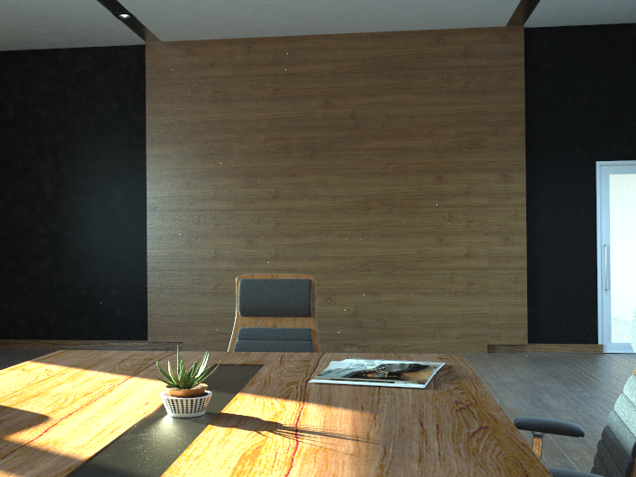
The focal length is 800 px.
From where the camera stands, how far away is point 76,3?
7.91 metres

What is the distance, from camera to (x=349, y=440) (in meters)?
1.93

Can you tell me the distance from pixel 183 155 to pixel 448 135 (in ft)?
10.2

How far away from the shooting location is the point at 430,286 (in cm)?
925

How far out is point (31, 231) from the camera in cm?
972

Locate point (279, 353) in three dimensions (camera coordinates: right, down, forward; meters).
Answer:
(-0.17, 0.50, 3.45)

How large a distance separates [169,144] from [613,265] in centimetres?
532

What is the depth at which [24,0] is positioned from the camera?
7771 mm

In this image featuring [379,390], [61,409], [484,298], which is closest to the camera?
[61,409]

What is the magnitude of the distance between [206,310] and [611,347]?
465cm

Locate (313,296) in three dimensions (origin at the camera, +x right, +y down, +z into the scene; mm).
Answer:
(-23, 283, 3894)

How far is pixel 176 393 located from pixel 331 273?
23.5 ft

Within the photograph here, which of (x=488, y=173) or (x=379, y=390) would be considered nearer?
(x=379, y=390)

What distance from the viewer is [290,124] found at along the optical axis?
938 cm

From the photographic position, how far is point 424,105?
927 cm

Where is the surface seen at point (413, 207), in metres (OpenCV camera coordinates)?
(1.09, -0.36, 9.27)

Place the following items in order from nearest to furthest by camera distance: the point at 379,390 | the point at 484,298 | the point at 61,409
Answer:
the point at 61,409 → the point at 379,390 → the point at 484,298

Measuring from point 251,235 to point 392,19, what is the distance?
2923 mm

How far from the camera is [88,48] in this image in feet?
31.7

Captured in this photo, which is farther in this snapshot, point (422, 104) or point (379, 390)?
point (422, 104)

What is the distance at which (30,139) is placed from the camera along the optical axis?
9.73 m

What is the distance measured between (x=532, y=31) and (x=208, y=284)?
4756mm

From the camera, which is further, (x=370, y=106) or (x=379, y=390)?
(x=370, y=106)
